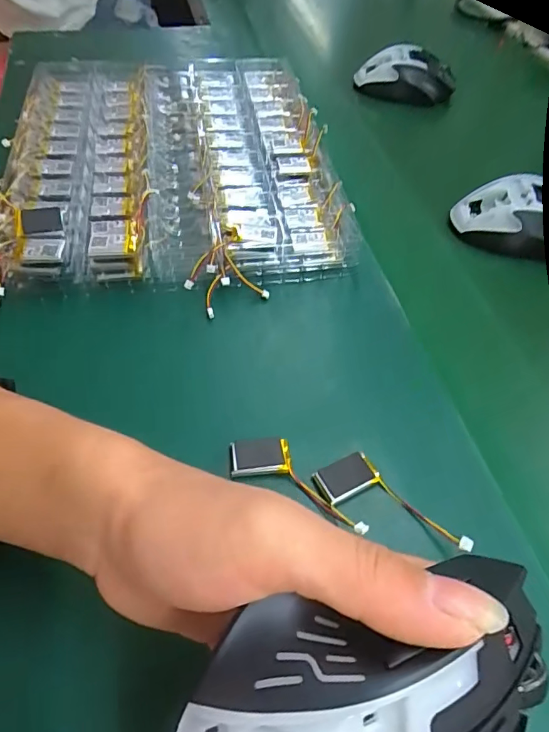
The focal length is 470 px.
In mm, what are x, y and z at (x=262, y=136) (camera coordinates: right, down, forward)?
(-11, -204, 414)

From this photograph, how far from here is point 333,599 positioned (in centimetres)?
11.7

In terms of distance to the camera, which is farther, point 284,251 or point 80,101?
point 80,101

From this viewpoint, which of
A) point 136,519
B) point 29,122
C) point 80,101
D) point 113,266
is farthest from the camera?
point 80,101

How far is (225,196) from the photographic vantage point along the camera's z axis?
37.0 cm

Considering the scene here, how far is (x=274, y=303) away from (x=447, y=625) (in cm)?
25.3

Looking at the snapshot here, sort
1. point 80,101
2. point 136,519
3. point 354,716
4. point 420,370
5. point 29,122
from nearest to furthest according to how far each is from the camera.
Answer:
point 354,716 → point 136,519 → point 420,370 → point 29,122 → point 80,101

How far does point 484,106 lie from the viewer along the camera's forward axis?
2.538 ft

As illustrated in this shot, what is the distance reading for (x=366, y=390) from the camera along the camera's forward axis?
0.372 meters

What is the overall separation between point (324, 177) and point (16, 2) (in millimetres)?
1035

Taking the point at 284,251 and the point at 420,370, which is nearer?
the point at 284,251

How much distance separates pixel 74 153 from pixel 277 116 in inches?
7.48

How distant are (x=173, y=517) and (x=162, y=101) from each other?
0.459 meters

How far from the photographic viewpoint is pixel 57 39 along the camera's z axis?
60.0cm

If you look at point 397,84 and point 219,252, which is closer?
point 219,252

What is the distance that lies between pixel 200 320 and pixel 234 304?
1.06 inches

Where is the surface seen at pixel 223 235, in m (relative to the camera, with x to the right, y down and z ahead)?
(-0.037, -0.094, 0.337)

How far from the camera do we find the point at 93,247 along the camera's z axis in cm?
31.3

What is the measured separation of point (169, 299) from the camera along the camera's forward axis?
1.084 ft

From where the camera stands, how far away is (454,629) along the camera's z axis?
114 mm

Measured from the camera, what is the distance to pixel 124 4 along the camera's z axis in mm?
1065

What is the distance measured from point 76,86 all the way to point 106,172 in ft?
0.502

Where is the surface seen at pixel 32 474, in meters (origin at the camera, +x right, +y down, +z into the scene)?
(-0.084, 0.038, 0.162)
